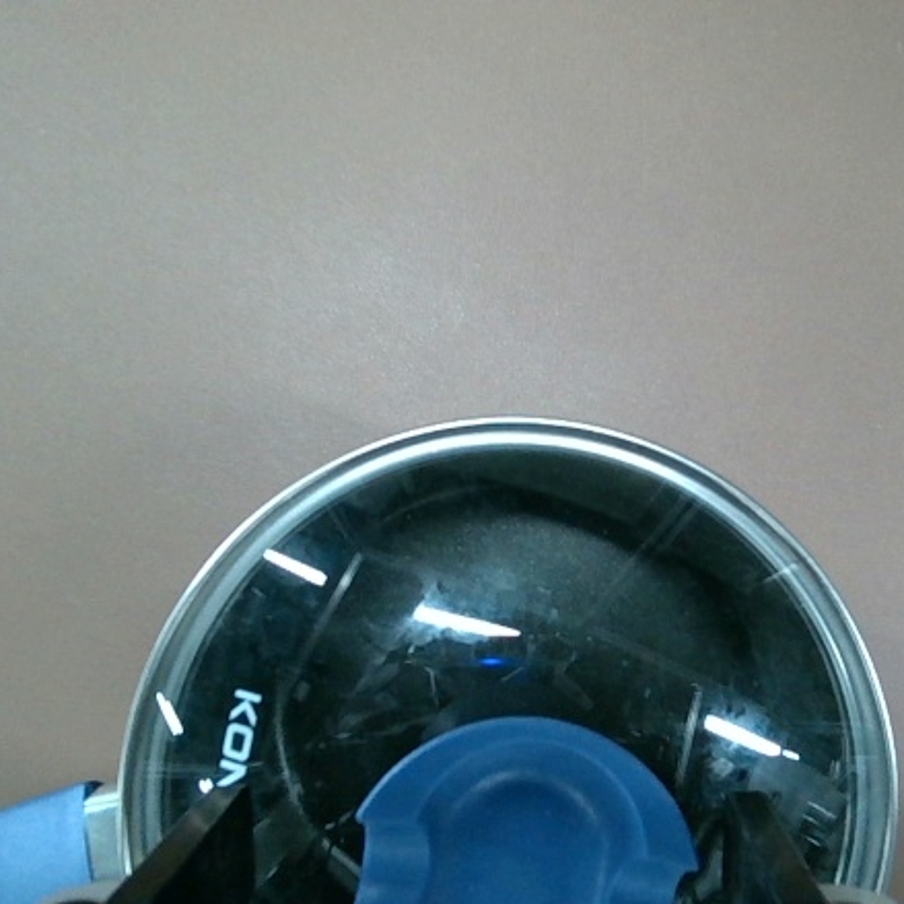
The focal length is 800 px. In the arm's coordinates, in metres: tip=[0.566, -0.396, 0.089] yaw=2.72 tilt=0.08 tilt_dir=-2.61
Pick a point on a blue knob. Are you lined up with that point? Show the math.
Blue knob: at (515, 845)
Spot straight below the gripper: (491, 804)
Error right in the picture: about 0.005 m
Error up in the picture: about 0.003 m
Picture right, in the arm's axes = (cos(yaw), sin(yaw)) = (cos(2.72), sin(2.72)) = (-0.912, 0.409)
Picture up, in the arm's axes = (-sin(yaw), cos(yaw)) = (-0.409, -0.912)
Move = error right * picture right + error up * picture up = 0.005 * (-0.912, 0.409) + 0.003 * (-0.409, -0.912) = (-0.006, -0.001) m
Target = tip + move = (0.566, -0.396) + (-0.006, -0.001) = (0.560, -0.397) m
Distance to move = sqrt((-0.006)^2 + (-0.001)^2) = 0.006 m
Lined up (within 0.02 m)? 0.006 < 0.02, so yes
